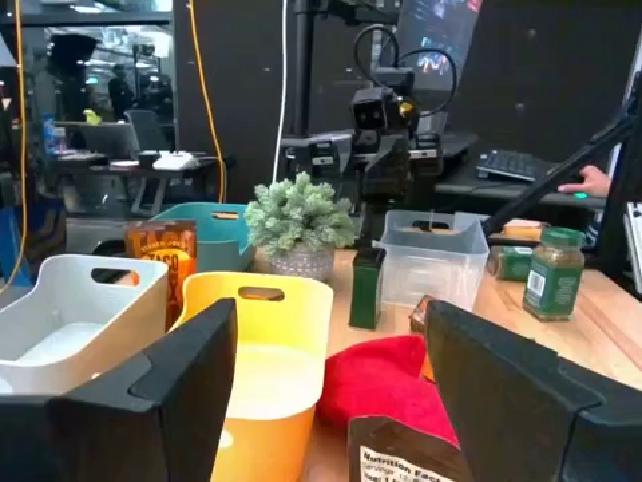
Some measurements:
I need the actual distance from the white bin @ (52, 322) to the spot at (424, 68), not the on-screen one. Use inches.

42.7 inches.

For this image, determine the depth of the white bin @ (52, 322). Use inches.

16.9 inches.

How far would I have to move to get from the spot at (260, 348) to the spot at (14, 72) in a straight line in inches?

94.0 inches.

The spot at (63, 213) is how far from the camera in inches?

116.7 inches.

